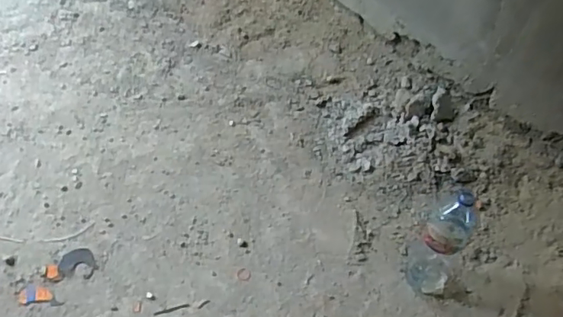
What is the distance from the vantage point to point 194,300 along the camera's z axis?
3.800 ft

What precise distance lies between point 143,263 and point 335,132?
2.019ft

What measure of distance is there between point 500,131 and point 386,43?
0.427 meters

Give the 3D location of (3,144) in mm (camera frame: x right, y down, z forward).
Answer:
(-718, -36, 1359)

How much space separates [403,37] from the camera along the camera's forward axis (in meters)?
1.525

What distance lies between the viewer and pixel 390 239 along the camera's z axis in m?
1.272

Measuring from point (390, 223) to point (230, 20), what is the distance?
0.849 meters

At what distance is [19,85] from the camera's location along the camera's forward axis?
150.2 cm

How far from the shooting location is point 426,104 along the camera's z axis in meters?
1.485

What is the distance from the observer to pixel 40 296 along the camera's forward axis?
3.758ft

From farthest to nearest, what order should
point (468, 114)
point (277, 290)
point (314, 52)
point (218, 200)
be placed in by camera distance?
point (314, 52) > point (468, 114) > point (218, 200) > point (277, 290)

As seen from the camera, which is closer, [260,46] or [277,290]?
[277,290]

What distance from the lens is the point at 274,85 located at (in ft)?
5.027

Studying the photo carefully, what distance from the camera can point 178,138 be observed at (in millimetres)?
1439

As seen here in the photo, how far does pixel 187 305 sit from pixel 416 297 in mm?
511

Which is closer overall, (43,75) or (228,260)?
(228,260)

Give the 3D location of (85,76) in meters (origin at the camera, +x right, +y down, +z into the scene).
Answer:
(-0.574, -0.239, 1.536)

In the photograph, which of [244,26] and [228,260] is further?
[244,26]

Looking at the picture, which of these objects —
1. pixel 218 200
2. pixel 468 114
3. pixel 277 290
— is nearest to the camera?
pixel 277 290

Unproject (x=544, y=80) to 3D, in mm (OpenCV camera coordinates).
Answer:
(635, -189, 1272)

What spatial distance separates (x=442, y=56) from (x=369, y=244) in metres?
0.574

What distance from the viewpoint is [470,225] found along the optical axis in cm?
105.4

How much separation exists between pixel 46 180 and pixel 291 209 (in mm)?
608
